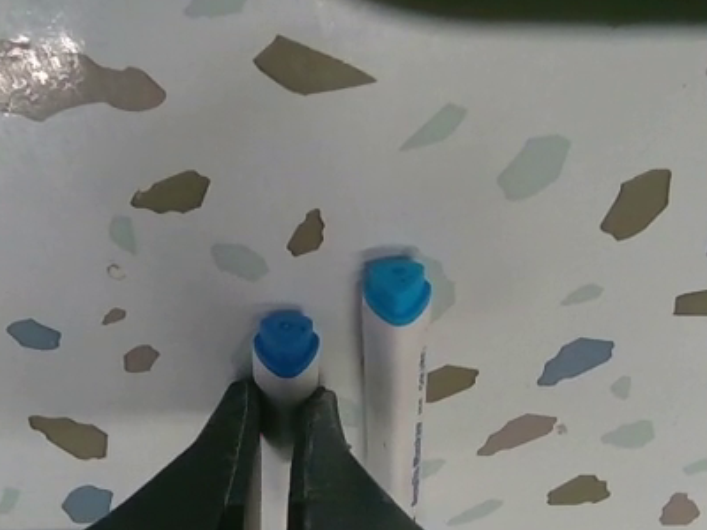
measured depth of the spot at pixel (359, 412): 158 mm.
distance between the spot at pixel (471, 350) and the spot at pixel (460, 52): 68 mm.
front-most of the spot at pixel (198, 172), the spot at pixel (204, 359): The spot at pixel (198, 172).
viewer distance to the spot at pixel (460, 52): 109 mm.
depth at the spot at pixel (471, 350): 152 mm.
